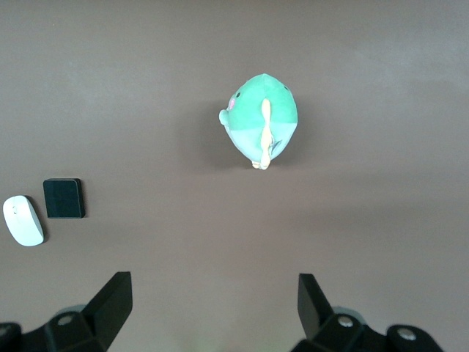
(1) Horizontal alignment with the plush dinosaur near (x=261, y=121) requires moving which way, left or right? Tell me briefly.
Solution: My answer: right.
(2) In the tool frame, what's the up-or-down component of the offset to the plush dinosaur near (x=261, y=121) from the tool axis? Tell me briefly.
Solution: 109 mm up relative to the gripper axis.
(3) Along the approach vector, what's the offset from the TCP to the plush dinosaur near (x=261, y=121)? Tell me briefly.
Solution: Roughly 237 mm.
